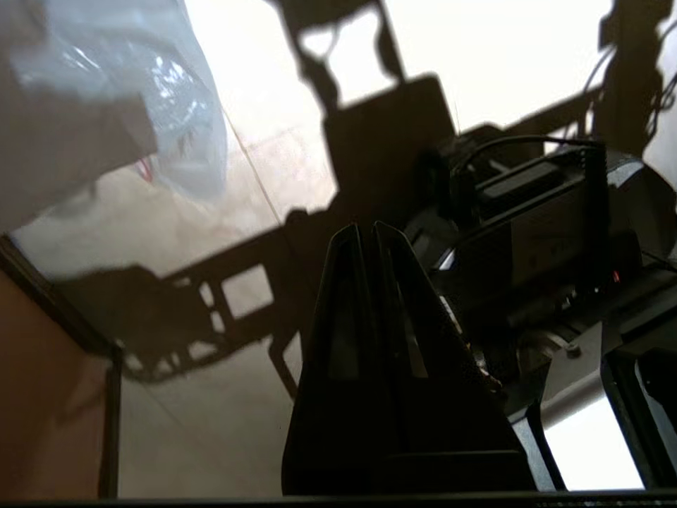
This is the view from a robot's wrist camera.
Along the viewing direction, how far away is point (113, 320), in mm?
664 mm
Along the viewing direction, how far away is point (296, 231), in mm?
689 mm
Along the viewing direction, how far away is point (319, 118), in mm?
648 mm
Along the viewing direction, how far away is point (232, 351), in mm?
738 mm
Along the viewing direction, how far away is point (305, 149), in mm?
664 mm
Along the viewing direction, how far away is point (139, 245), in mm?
637 mm
